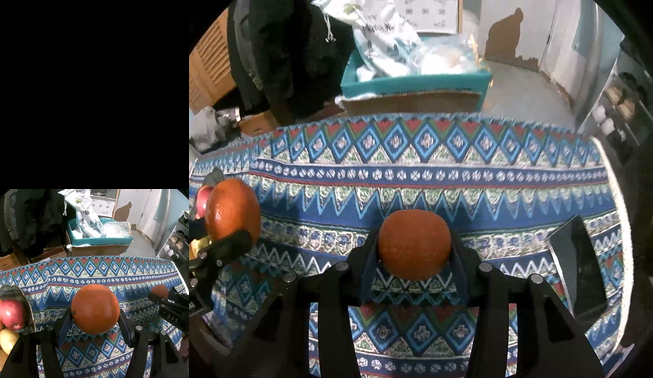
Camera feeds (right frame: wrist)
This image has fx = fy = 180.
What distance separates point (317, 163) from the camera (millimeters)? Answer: 205 millimeters.
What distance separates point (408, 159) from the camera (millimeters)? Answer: 202 millimeters.
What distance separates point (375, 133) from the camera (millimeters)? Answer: 211 millimeters.
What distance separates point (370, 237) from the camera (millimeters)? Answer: 104 millimeters.
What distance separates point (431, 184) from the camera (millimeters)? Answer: 193 millimeters.
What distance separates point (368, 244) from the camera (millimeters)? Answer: 97 millimeters.
